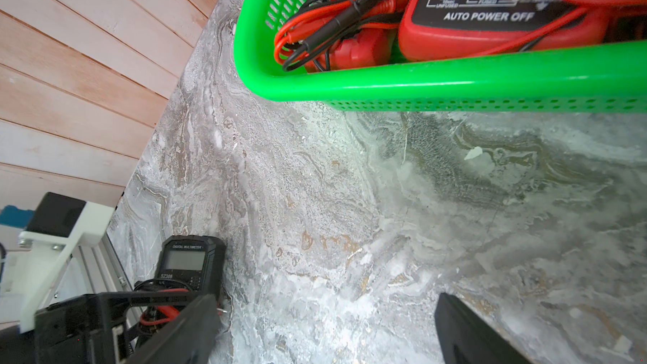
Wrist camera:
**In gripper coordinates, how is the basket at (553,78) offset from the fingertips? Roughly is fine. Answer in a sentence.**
To touch the basket at (553,78), the robot must shift its gripper 83 millimeters right, 77 millimeters up and 32 millimeters forward.

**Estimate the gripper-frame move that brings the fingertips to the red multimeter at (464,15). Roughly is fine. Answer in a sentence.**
The TCP reaches the red multimeter at (464,15) after a tool-frame translation of 66 millimeters right, 100 millimeters up and 75 millimeters forward.

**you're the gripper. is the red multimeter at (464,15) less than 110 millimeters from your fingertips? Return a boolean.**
False

